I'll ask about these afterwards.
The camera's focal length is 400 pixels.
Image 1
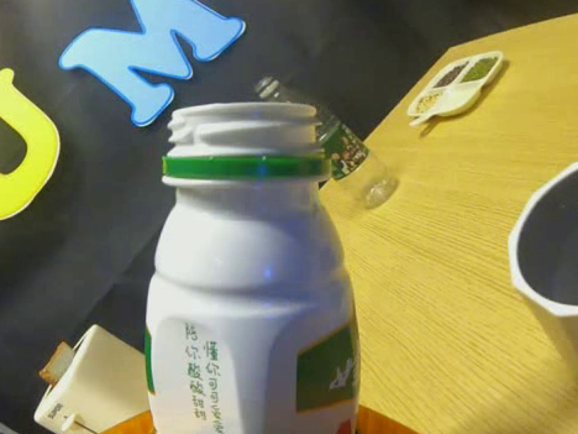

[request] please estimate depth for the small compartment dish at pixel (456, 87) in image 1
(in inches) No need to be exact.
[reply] Around 24 inches
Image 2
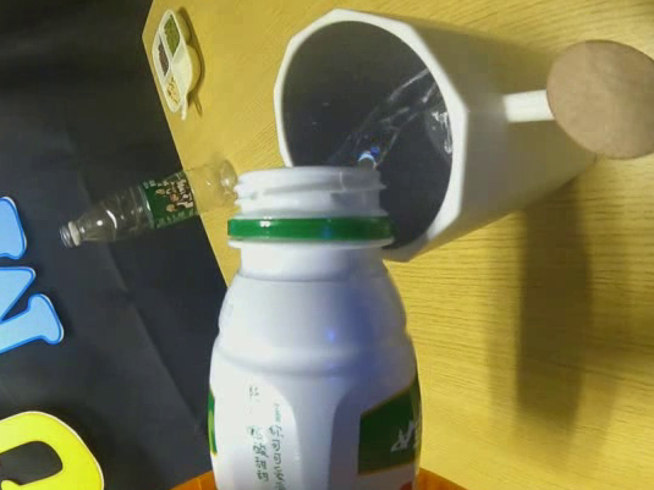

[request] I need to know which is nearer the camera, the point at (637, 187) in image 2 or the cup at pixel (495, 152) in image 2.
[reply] The cup at pixel (495, 152) in image 2
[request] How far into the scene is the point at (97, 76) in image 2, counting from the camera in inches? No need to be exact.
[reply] Around 29 inches
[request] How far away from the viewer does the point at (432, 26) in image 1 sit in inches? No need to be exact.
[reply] Around 35 inches
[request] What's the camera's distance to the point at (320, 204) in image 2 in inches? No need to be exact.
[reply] Around 3 inches
